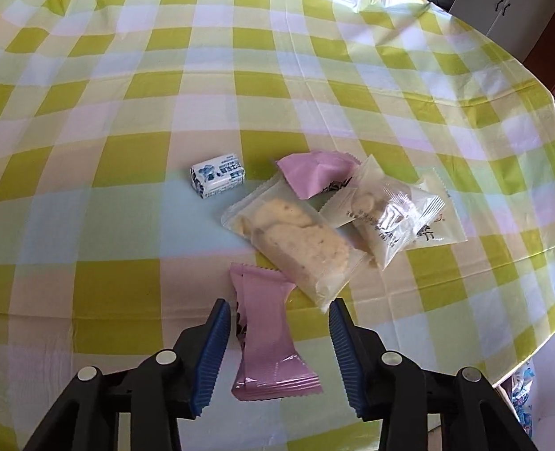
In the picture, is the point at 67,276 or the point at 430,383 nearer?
the point at 430,383

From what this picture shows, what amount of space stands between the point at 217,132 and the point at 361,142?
0.134 metres

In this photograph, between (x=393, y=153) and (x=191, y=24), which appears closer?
(x=393, y=153)

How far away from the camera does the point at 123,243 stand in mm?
149

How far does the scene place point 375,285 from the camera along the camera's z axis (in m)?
0.171

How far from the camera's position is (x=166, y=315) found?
0.135 meters

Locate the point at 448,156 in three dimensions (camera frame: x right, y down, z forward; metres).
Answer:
(0.209, -0.088, 0.282)

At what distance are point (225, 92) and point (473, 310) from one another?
0.991ft

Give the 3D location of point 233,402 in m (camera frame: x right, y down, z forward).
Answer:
(-0.023, 0.091, 0.119)

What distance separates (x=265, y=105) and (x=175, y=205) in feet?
0.452

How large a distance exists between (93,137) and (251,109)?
14.6 centimetres

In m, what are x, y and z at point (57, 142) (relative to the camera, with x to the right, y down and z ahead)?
(-0.195, -0.076, 0.177)

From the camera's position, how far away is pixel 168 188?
17.6 cm

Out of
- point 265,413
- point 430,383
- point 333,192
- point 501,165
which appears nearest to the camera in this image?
point 430,383

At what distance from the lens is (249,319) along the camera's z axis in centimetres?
11.5

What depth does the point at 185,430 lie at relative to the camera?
0.105 metres

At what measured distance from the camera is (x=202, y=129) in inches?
8.37

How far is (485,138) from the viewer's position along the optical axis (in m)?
0.309

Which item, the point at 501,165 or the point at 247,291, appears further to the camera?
the point at 501,165

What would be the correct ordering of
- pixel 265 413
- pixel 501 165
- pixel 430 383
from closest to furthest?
1. pixel 430 383
2. pixel 265 413
3. pixel 501 165

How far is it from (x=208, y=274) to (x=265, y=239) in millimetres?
39

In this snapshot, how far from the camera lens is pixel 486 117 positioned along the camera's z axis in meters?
0.309

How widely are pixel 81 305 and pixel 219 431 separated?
10.4cm
